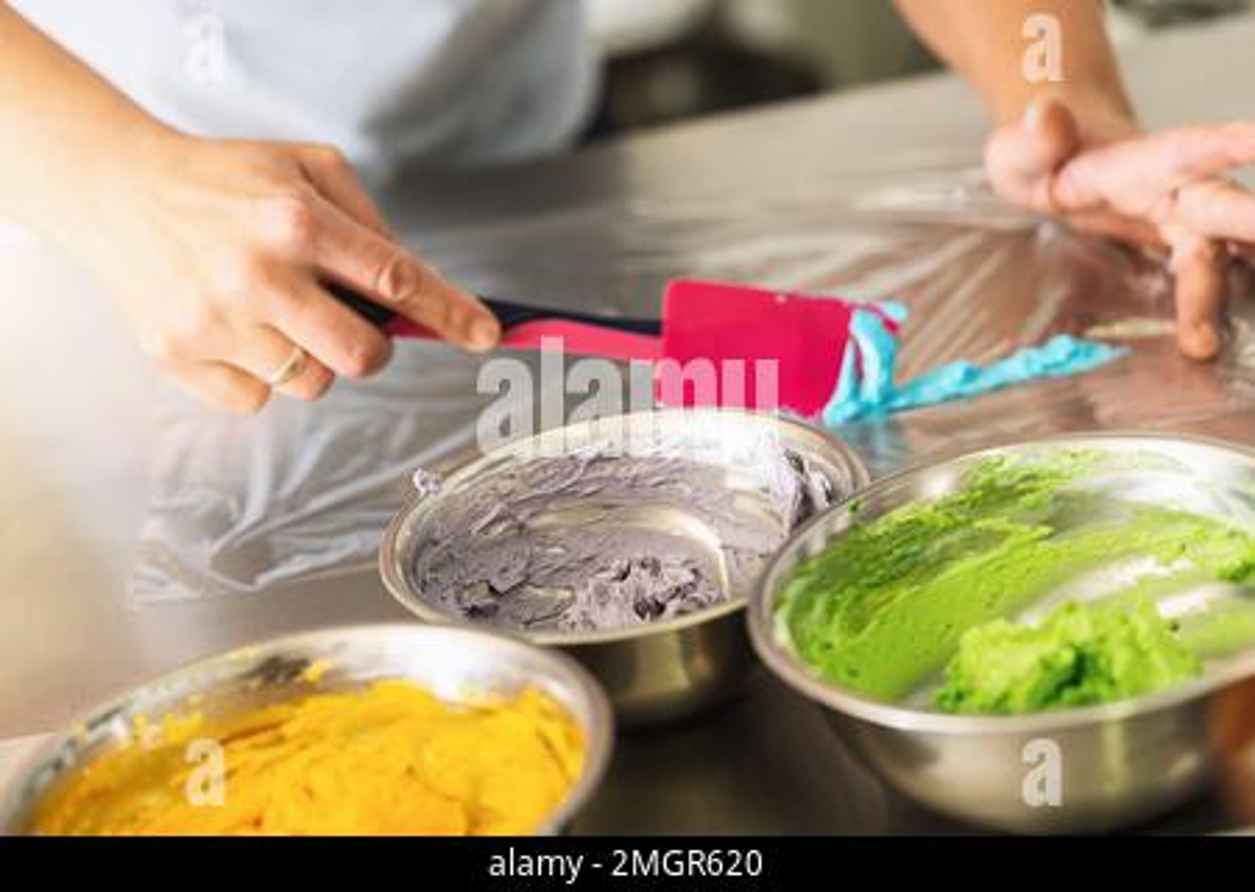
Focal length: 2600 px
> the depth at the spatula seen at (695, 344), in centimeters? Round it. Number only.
108
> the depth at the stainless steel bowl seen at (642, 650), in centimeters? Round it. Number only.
87
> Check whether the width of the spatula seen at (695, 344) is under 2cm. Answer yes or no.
no
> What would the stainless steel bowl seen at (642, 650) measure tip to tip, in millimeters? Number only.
160
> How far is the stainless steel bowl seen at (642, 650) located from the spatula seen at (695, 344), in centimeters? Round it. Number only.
24
